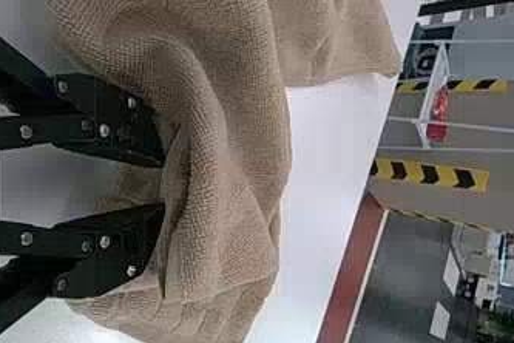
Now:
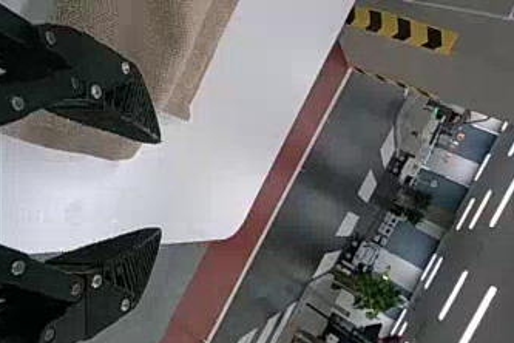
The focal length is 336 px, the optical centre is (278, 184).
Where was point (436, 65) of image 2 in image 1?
[477, 202]
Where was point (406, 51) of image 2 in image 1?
[440, 192]
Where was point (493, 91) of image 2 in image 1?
out of view
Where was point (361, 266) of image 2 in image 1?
out of view
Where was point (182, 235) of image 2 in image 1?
out of view
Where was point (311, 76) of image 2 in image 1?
out of view
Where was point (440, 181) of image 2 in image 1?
out of view
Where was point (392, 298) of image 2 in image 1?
out of view
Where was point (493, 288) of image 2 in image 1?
out of view
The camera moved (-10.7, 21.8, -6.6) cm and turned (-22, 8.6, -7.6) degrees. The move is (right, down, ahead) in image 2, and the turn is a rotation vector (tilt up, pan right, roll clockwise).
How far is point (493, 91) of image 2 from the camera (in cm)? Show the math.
Same point in image 1: out of view, so can't triangulate
Estimated depth ≈ 214.5 cm
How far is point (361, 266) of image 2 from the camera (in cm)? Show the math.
Same point in image 1: out of view, so can't triangulate
Estimated depth ≈ 896.9 cm
